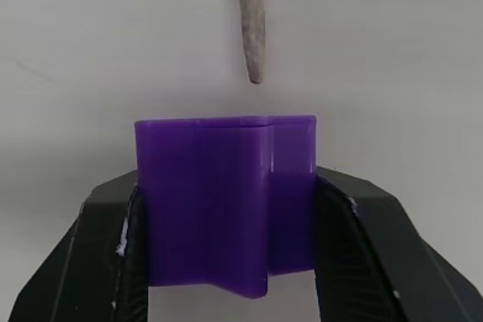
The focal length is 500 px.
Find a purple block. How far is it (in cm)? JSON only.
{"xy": [211, 204], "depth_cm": 8.6}
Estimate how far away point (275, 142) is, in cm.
8.5
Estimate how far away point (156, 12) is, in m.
0.106
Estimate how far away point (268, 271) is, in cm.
8.8
